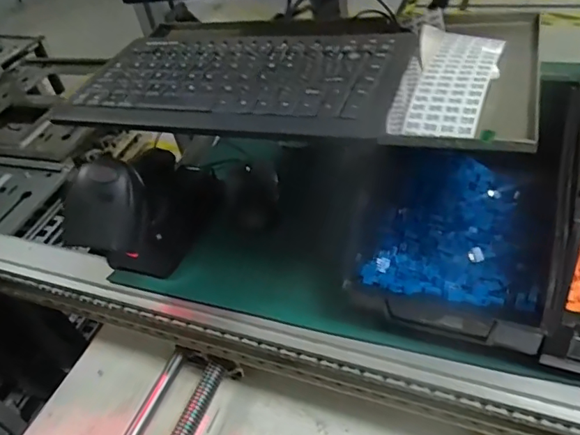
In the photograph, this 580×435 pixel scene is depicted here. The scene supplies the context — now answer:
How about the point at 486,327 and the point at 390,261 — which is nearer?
the point at 486,327

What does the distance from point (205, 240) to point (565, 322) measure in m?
0.34

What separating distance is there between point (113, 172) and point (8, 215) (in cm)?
36.4

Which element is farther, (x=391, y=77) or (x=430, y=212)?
(x=430, y=212)

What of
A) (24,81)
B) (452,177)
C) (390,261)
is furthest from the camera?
(24,81)

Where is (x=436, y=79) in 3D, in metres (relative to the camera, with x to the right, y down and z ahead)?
(0.110, -0.104, 0.379)

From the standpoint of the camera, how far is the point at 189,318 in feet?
1.57

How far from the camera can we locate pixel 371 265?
43.2 cm

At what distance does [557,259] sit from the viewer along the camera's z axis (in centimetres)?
34.2

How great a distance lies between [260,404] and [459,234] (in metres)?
0.27

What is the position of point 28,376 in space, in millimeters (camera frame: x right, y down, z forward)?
(-588, 356, 1137)

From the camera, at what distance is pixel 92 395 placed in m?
0.56

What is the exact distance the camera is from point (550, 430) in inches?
14.66

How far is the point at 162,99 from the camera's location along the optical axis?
429 mm

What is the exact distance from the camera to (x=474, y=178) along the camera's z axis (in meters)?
0.51

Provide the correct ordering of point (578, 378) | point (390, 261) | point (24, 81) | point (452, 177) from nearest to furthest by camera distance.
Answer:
point (578, 378)
point (390, 261)
point (452, 177)
point (24, 81)

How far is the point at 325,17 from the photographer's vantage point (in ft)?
1.67

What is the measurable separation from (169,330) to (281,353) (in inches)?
4.69

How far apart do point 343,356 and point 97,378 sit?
312mm

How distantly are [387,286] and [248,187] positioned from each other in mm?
213

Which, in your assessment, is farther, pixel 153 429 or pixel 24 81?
pixel 24 81

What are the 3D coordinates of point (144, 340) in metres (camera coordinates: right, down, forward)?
(-0.176, 0.149, 0.614)

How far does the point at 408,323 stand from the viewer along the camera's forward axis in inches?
15.64
